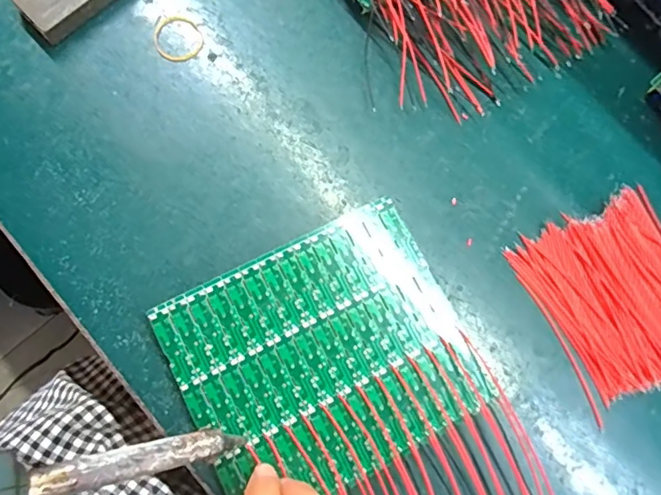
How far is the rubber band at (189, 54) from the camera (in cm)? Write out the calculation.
Edge pixels: (153, 39), (203, 39)
Real size ≈ 3.2 cm
Apparent size = 203 − 153 = 50 px
Focal length ≈ 510 px
Depth = focal length × real size / apparent size = 510 × 3.2 / 50 = 32.6 cm
